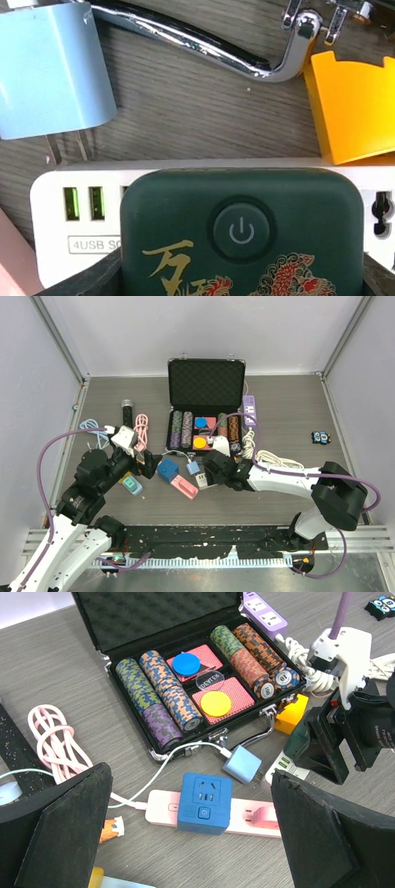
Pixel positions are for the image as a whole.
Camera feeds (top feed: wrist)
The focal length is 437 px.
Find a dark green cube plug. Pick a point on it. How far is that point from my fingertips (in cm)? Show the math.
Where the fingertips would meet: pixel (243, 249), depth ≈ 14.9 cm
Dark green cube plug: pixel (241, 288), depth ≈ 9.8 cm
Ahead = object depth - fingertip depth = 9.8 - 14.9 = -5.1 cm
Right of the fingertips ≈ 0.1 cm
Down from the fingertips ≈ 0.3 cm
Straight-line distance = sqrt(ahead^2 + right^2 + down^2) = sqrt((-5.1)^2 + 0.1^2 + 0.3^2) = 5.1 cm
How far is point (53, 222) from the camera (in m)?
0.151
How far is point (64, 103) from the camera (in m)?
0.144
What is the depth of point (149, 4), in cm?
16.3
